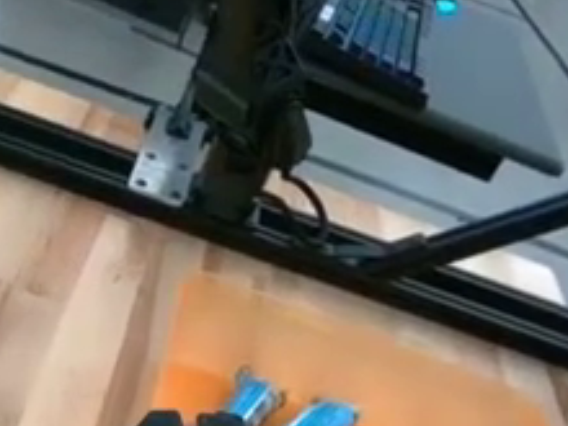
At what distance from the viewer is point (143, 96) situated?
113.92 inches

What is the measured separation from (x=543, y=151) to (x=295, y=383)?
1.744 ft

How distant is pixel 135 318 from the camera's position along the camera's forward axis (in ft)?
1.918

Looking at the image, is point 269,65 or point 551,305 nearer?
point 269,65

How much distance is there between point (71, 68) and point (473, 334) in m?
2.383

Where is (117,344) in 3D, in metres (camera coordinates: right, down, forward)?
(-0.113, 0.089, 0.555)

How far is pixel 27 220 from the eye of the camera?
2.075 feet

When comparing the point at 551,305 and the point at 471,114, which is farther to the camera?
the point at 471,114

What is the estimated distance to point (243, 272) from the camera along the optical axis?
693 mm

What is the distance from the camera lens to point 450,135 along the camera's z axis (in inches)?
38.95

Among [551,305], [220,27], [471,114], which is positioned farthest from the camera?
[471,114]

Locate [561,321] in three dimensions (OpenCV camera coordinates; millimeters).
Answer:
(240, 99, 797)

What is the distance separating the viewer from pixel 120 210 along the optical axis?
0.696 m

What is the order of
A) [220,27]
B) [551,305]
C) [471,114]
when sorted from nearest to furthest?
[220,27] → [551,305] → [471,114]

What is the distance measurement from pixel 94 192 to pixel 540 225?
0.356 metres

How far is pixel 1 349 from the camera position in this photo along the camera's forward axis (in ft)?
1.653

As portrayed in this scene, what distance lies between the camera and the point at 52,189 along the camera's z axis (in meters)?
0.681

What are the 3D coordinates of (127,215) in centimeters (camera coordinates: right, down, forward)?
(-13.1, 0.2, 69.2)

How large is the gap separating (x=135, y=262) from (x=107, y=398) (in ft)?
0.515

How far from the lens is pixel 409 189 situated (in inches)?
108.16

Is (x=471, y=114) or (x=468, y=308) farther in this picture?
(x=471, y=114)

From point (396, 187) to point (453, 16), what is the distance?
1.398 metres

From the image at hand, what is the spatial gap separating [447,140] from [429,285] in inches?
10.75
